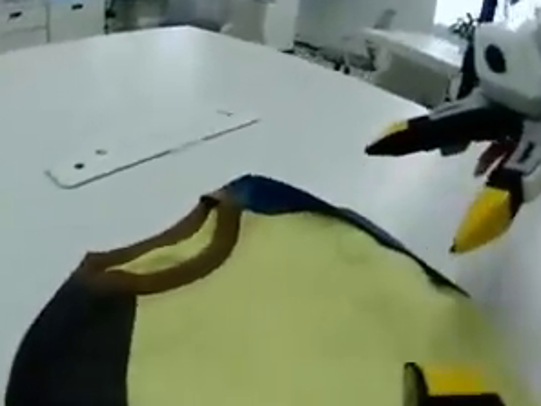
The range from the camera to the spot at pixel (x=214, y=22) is 100 inches.
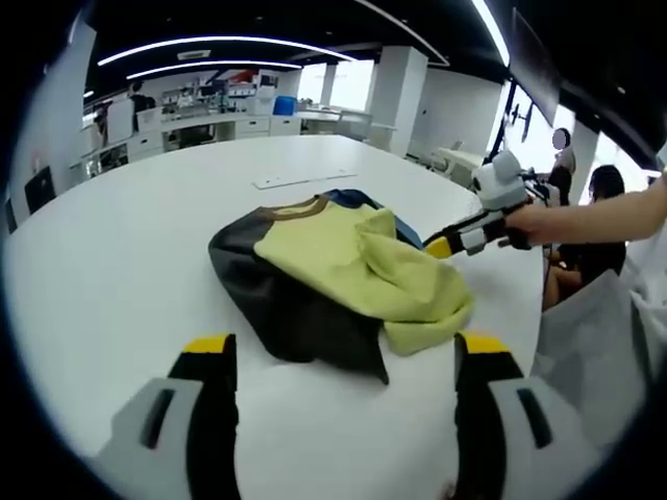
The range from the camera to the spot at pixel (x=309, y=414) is 5 inches.
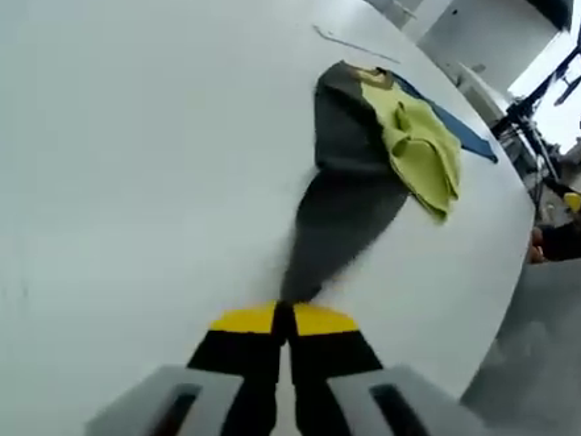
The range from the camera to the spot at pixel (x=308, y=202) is 9 inches.
